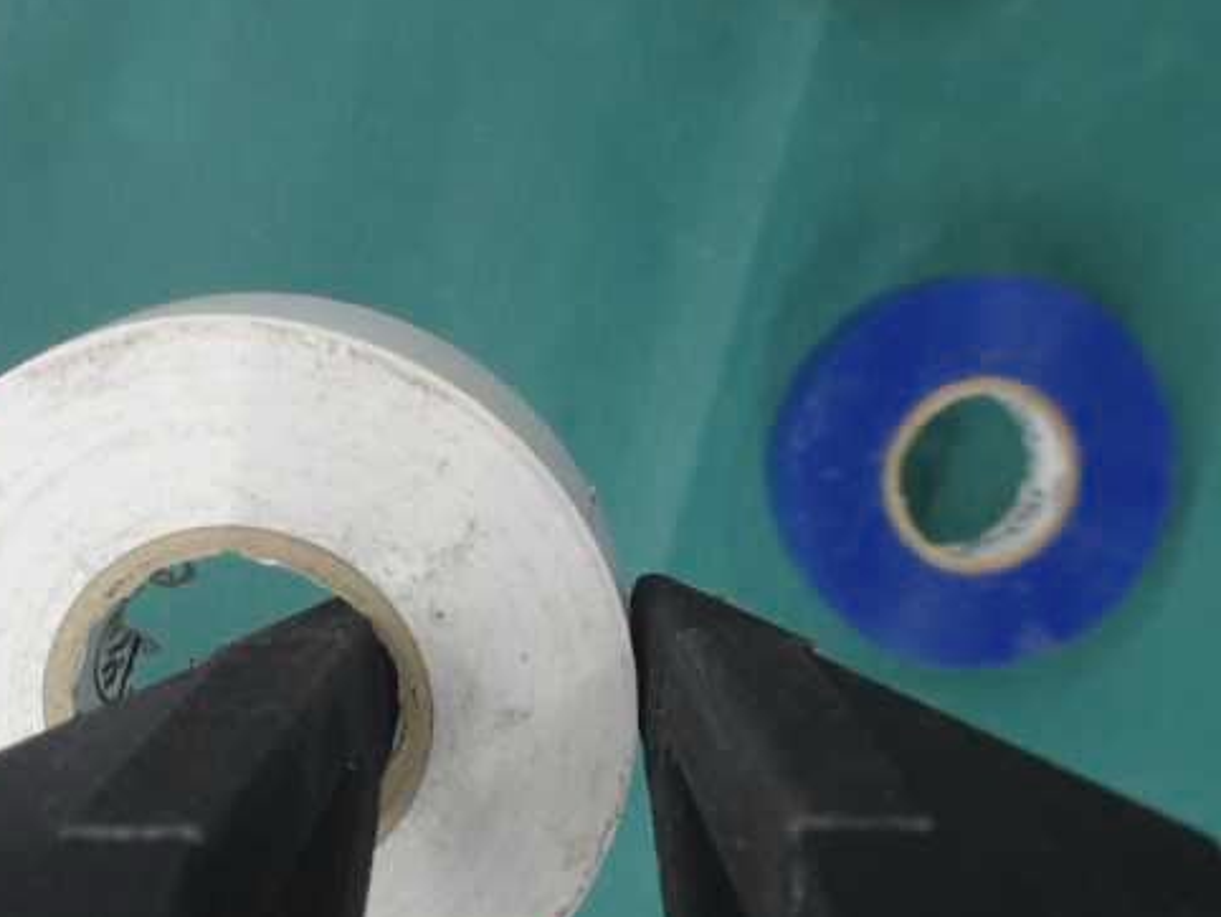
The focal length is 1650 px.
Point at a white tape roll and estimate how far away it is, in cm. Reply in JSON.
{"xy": [312, 434], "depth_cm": 14.2}
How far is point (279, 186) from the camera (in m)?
0.30
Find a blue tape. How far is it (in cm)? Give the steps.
Pixel: (925, 338)
Edges: (788, 543), (1158, 395)
Size in pixels = √((1158 − 788)² + (543 − 395)²) = 399 px
Physical size ≈ 7.3 cm
Depth = focal length × physical size ÷ size in pixels = 1650 × 7.3 ÷ 399 = 30.2 cm
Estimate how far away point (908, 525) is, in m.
0.31
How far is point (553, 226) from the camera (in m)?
0.31
